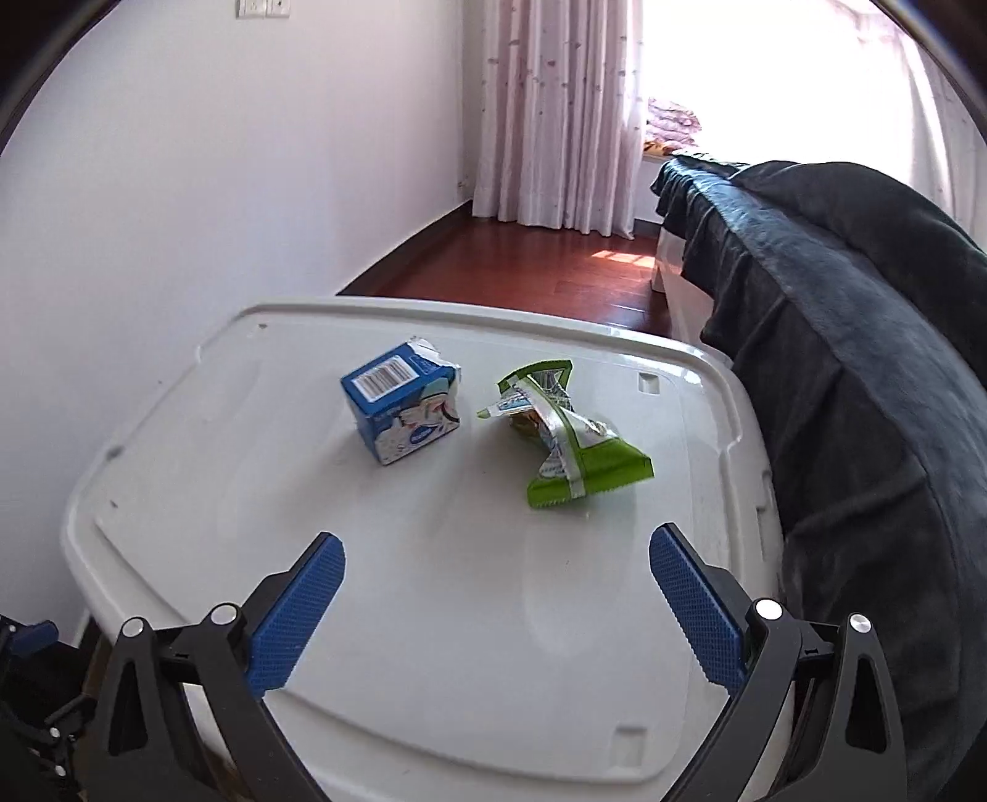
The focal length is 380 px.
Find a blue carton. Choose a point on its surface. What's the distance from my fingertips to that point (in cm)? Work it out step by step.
Where the fingertips would meet: pixel (500, 533), depth ≈ 12.9 cm
Blue carton: pixel (402, 396), depth ≈ 24.0 cm
Forward = object depth − fingertip depth = 24.0 − 12.9 = 11.1 cm
Right of the fingertips ≈ -6.3 cm
Down from the fingertips ≈ -5.7 cm
Straight-line distance = √(forward² + right² + down²) = √(11.1² + (-6.3)² + (-5.7)²) = 14.0 cm
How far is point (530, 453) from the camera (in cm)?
27.4
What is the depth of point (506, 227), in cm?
170.7
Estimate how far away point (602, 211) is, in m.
1.570
